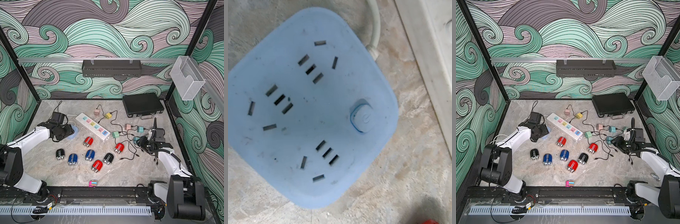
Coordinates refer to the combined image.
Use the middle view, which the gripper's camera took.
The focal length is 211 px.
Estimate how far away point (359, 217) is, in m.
0.179
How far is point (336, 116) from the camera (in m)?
0.133
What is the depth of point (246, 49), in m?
0.138
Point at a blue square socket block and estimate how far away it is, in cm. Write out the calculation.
Location: (303, 107)
Endpoints: (252, 49), (369, 165)
Size in pixels = √((369 - 252)² + (165 - 49)²) = 165 px
Physical size ≈ 9.7 cm
Depth = focal length × physical size / size in pixels = 211 × 9.7 / 165 = 12.4 cm
